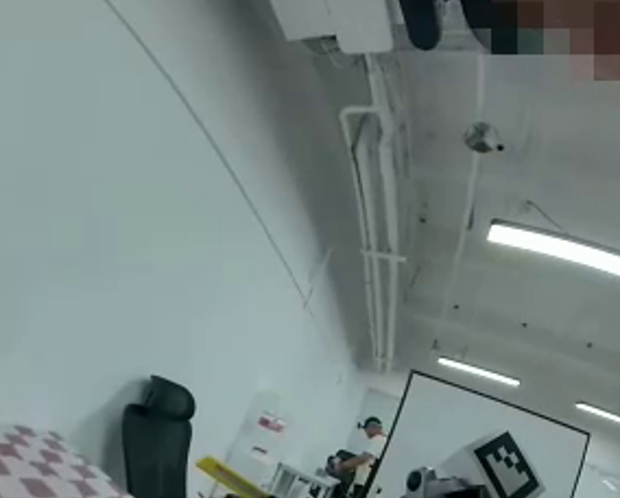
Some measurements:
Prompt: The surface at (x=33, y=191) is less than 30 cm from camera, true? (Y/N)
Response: N

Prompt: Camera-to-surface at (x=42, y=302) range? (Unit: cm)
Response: 66.8

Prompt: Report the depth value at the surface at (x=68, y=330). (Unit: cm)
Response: 73.5

